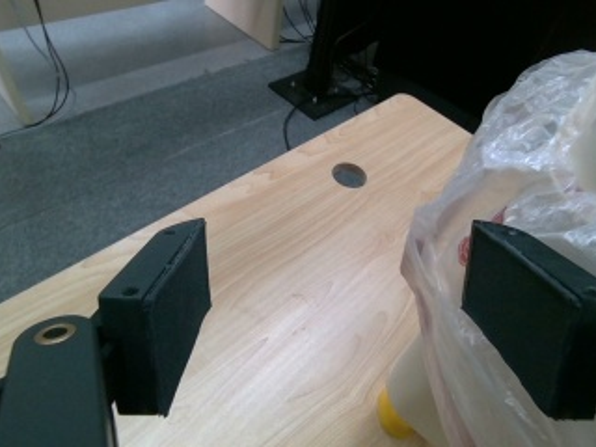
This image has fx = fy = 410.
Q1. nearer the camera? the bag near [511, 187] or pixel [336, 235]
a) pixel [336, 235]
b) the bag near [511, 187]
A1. b)

